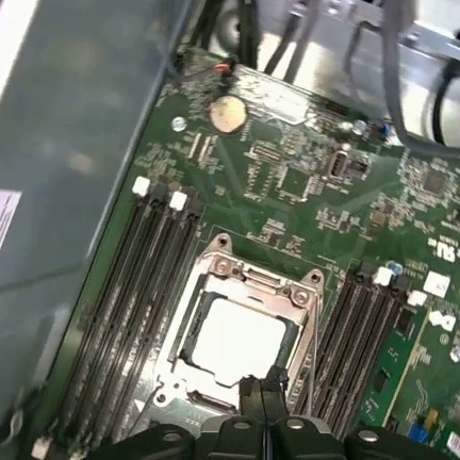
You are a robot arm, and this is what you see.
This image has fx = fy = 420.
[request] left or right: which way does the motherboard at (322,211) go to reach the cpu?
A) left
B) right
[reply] A) left
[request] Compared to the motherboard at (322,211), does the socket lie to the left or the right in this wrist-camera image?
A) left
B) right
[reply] A) left
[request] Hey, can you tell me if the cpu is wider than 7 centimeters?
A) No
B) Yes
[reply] A) No
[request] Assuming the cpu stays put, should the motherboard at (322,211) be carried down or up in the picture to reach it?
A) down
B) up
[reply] A) down
